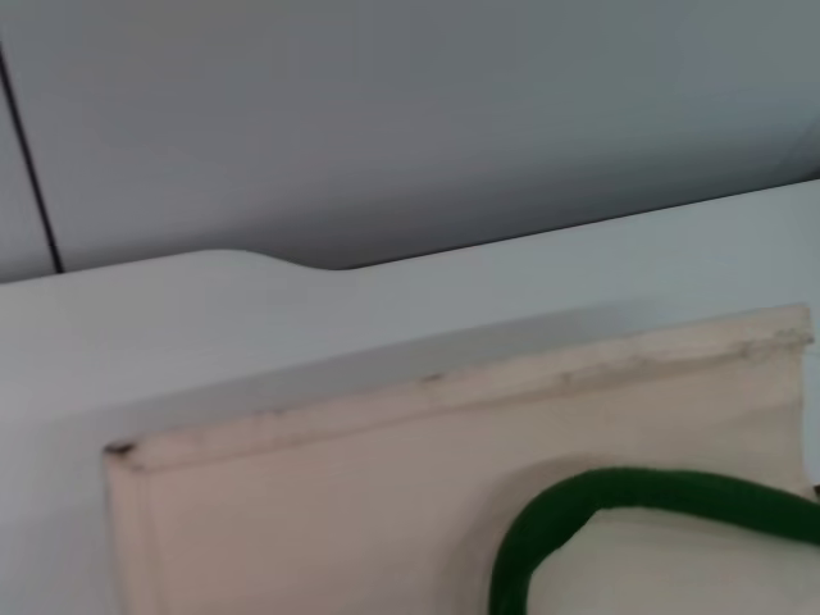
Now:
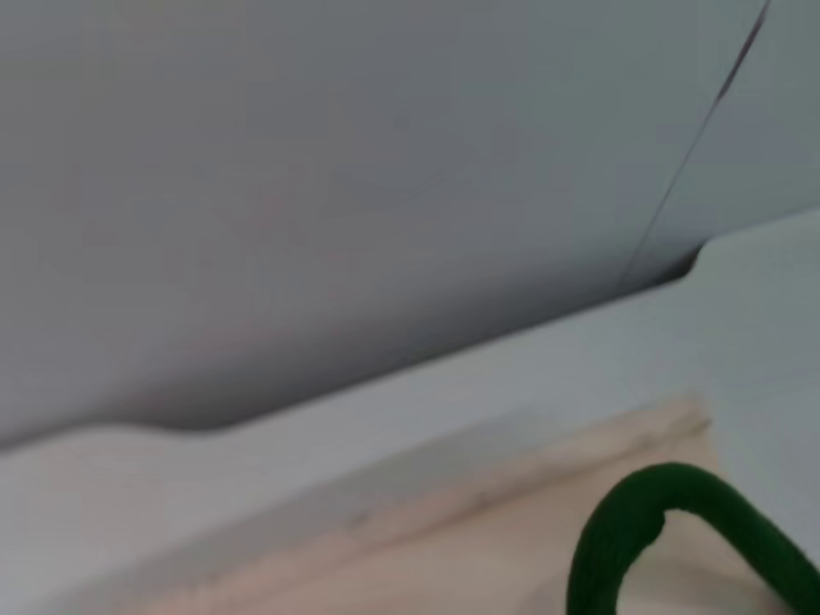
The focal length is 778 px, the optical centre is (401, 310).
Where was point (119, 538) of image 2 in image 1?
[236, 372]
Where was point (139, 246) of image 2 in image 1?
[280, 74]
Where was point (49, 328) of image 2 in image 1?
[182, 154]
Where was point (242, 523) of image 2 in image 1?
[354, 374]
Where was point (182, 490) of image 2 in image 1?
[297, 334]
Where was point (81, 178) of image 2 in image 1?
out of view
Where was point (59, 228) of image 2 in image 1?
[204, 44]
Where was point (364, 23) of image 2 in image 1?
out of view
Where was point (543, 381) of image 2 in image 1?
[675, 271]
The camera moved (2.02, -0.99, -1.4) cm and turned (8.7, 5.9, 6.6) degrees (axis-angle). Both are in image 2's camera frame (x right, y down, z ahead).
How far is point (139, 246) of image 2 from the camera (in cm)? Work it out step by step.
Same point in image 1: (280, 74)
Lens distortion: small
Corrected for the turn = (280, 74) rotated by (-8.7, -5.9, -6.6) degrees = (182, 214)
Shift in x = 182 - 139 = 43 px
Pixels from centre = 182 - 401 = -219 px
Depth = (focal length × move right - pixels from centre × move ahead) / shift = (778 × 2.02 - (-219) × (-1.4)) / 43 = (1571.56 - 306.6) / 43 = 1264.96 / 43 = 29.4 cm
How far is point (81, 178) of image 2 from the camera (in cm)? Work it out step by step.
Same point in image 1: out of view, so can't triangulate
Depth by eye ≈ 26.2 cm
